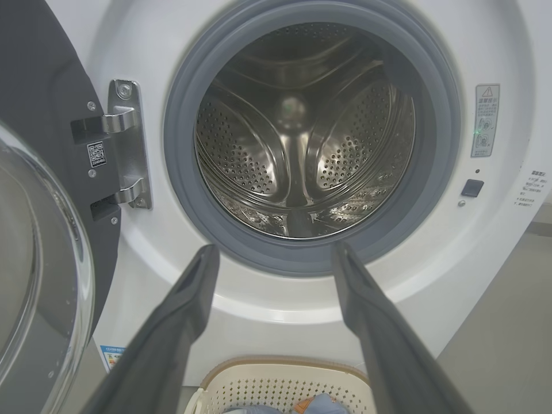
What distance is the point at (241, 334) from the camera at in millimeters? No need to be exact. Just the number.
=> 434
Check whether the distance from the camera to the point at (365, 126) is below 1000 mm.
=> Yep.
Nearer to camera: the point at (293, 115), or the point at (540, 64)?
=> point at (540, 64)
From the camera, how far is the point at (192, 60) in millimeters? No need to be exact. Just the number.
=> 250
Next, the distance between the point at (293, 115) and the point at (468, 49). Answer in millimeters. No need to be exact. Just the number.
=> 380
